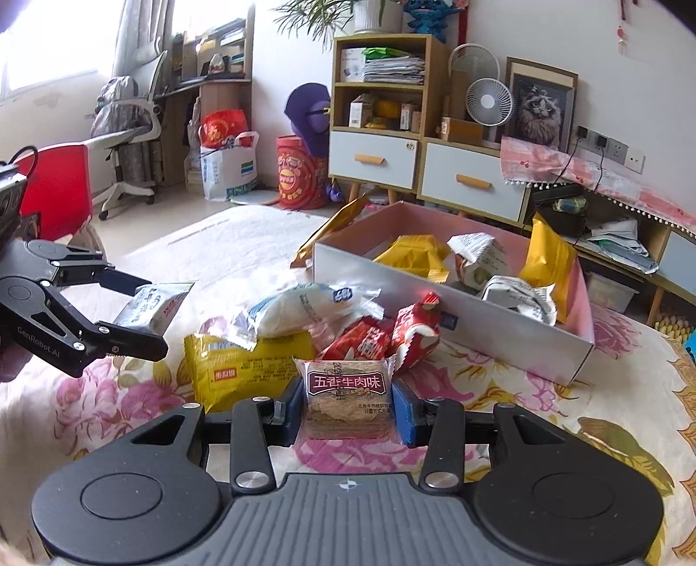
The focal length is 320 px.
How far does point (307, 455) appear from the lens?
0.167 m

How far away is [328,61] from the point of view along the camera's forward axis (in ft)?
3.968

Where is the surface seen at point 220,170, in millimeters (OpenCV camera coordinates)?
(-686, -723, 1511)

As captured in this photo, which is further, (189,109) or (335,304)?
(189,109)

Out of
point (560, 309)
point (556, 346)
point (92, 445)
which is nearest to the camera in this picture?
point (92, 445)

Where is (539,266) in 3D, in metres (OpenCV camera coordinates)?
(0.192, -0.042, 0.286)

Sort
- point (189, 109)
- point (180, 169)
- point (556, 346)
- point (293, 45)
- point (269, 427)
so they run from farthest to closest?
point (180, 169)
point (189, 109)
point (293, 45)
point (556, 346)
point (269, 427)

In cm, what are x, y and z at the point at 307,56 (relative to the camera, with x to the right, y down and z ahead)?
(-21.5, -125.8, 125.3)

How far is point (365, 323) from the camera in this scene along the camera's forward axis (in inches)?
9.09

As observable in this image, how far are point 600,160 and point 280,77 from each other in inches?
62.78

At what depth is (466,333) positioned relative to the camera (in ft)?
0.796

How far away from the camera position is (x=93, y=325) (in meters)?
0.149

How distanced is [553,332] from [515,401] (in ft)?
0.187

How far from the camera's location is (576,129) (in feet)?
2.835

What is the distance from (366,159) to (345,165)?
107mm

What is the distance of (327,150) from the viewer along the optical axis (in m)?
1.319

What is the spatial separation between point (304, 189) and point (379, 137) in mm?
487

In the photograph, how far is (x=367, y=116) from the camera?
112.4 cm

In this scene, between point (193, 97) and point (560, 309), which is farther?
point (193, 97)

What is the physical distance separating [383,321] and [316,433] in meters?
0.145

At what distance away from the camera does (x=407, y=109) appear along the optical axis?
1092 millimetres

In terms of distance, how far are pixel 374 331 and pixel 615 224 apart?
1.100 meters

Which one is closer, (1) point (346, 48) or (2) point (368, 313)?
(2) point (368, 313)
